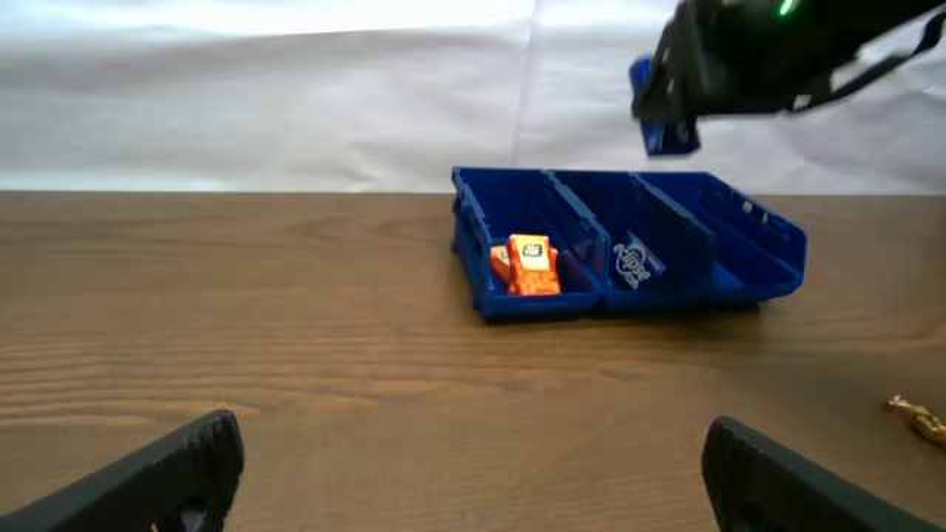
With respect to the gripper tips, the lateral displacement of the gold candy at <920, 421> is 31 cm right.
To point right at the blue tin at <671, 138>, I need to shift 13 cm right and 1 cm up.
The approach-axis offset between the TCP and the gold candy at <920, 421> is 20 cm.
